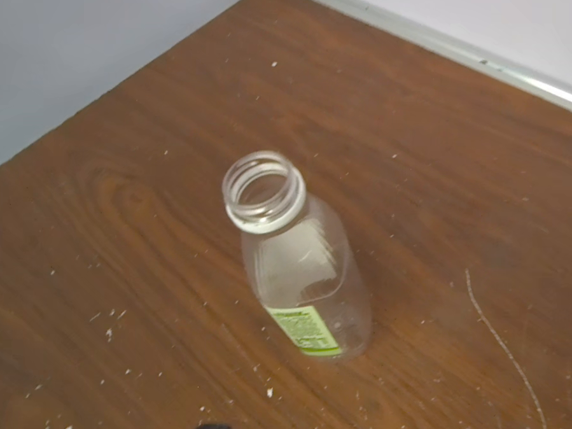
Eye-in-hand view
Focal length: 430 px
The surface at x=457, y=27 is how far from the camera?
About 50.1 centimetres.
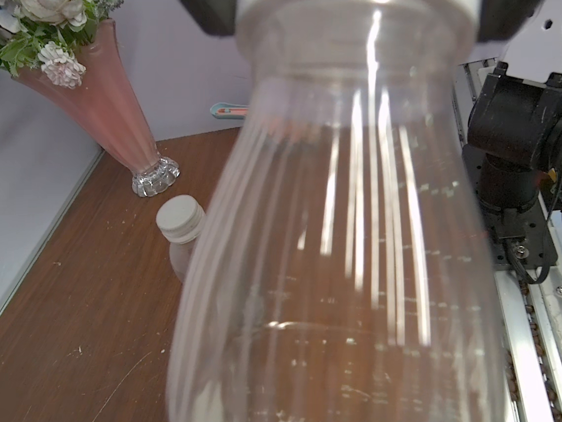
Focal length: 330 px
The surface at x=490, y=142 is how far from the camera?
About 32.6 centimetres.
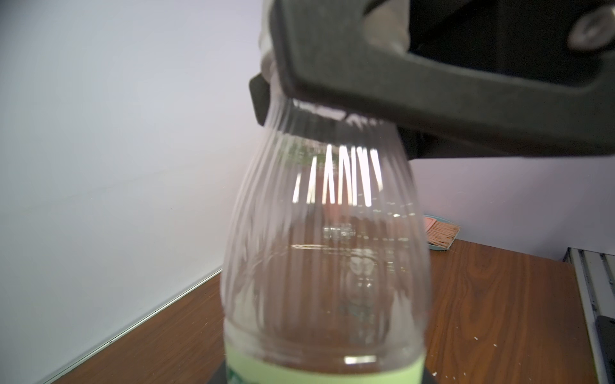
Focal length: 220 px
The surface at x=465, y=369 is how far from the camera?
About 31.8 centimetres.
